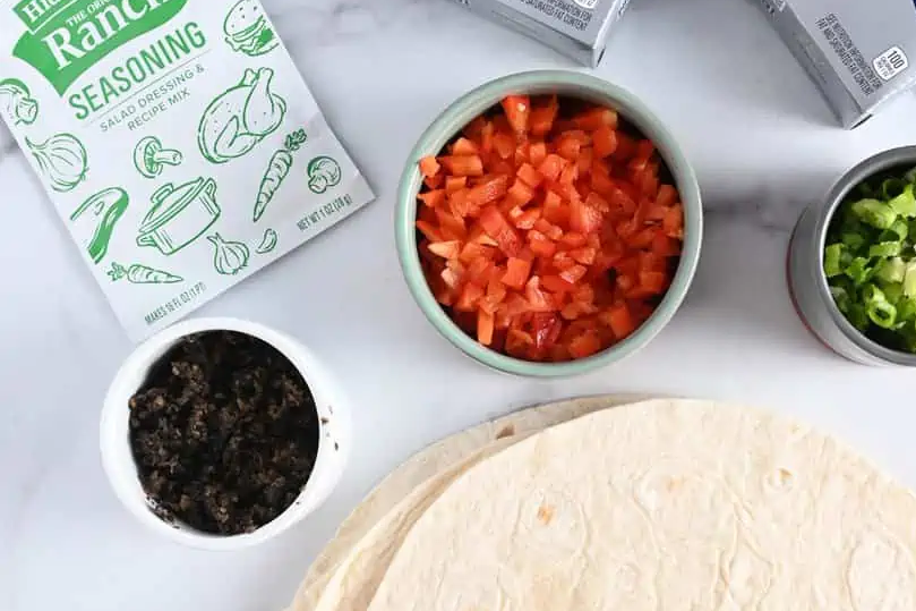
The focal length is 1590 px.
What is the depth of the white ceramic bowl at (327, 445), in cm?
54.9
